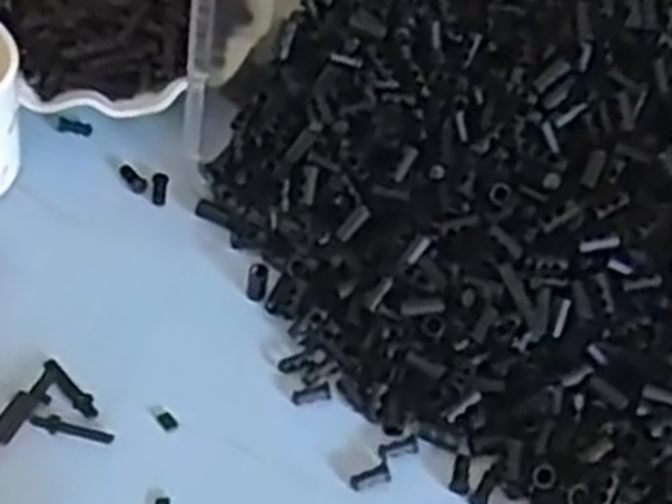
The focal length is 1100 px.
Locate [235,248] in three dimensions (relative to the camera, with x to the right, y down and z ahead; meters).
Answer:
(-0.047, -0.001, 0.511)

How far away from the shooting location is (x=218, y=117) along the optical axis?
53.7cm

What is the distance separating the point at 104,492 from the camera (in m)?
0.426

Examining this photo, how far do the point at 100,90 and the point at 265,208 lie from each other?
10.4 centimetres

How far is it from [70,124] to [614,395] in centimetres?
28.9

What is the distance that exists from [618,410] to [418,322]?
3.57 inches

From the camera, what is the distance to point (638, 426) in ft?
1.496

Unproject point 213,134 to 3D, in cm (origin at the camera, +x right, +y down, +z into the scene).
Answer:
(-5.9, -5.6, 52.8)

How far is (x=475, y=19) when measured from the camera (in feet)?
1.687

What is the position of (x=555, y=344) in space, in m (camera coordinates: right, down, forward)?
(0.095, 0.040, 0.477)

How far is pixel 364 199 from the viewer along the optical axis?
504 millimetres

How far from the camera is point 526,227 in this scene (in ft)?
1.602

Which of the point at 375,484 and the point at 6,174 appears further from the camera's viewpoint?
the point at 6,174

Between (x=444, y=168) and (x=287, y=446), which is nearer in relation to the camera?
(x=287, y=446)

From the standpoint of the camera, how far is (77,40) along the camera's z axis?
541 millimetres

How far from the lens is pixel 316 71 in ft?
1.701

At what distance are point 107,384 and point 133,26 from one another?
0.634 feet

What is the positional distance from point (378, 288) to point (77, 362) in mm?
133

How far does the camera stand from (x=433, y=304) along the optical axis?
46.8 cm

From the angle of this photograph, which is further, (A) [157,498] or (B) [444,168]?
(B) [444,168]

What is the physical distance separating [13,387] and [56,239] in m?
0.080
